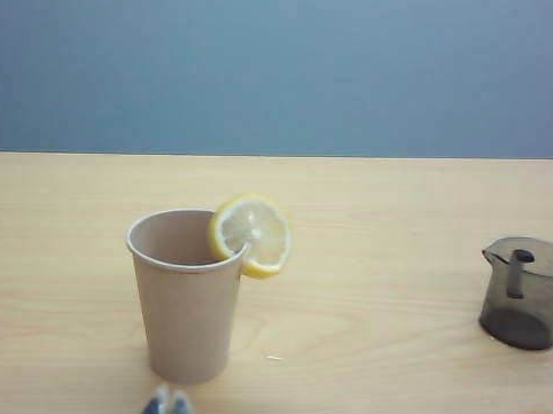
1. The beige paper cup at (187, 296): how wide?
60 millimeters
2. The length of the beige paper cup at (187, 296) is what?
110 millimeters end to end.
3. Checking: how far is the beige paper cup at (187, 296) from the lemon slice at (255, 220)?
Approximately 61 millimeters.
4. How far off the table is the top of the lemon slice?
Its top is 113 millimeters up.
